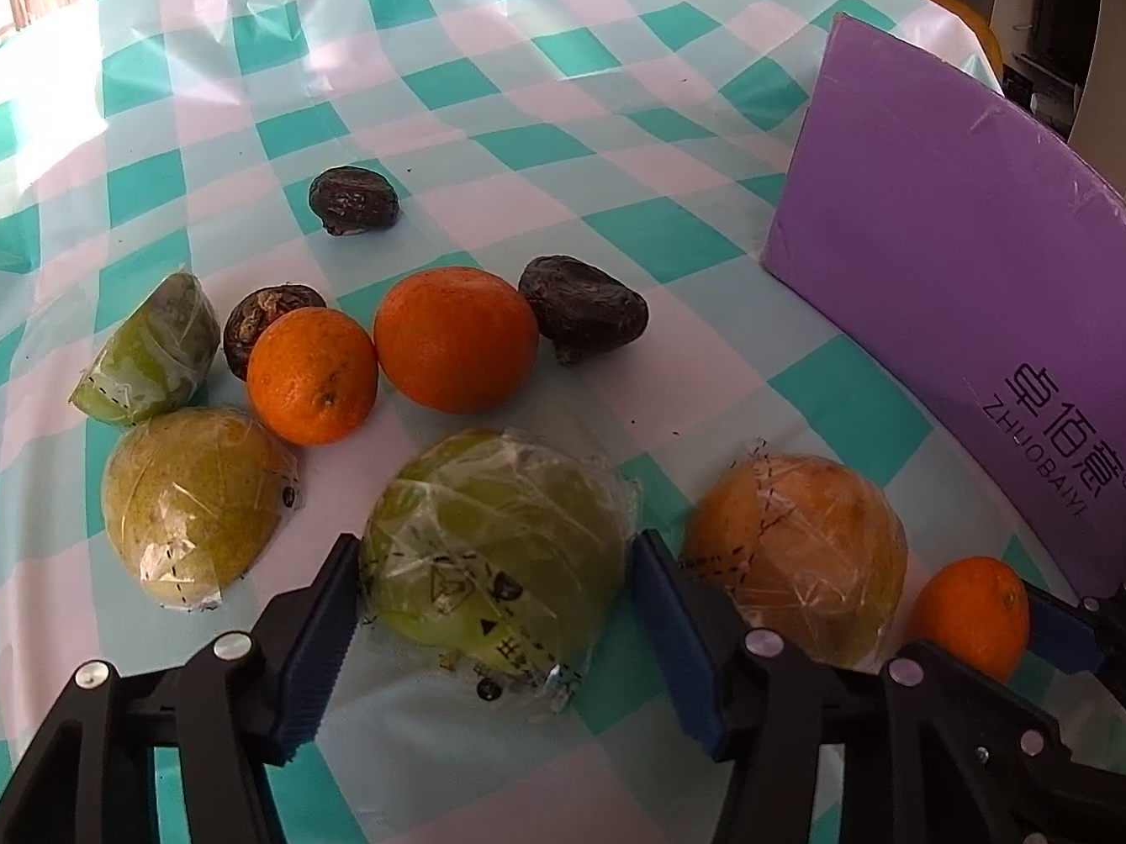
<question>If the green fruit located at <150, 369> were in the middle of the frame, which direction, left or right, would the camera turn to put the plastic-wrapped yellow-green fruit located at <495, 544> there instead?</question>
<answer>right</answer>
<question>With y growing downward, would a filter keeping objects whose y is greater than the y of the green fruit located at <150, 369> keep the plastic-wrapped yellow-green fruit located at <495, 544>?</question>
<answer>yes</answer>
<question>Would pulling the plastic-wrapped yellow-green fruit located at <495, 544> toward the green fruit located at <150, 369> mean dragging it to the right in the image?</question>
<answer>no</answer>
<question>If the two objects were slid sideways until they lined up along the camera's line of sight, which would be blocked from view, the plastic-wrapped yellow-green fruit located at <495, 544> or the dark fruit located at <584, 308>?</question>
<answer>the dark fruit</answer>
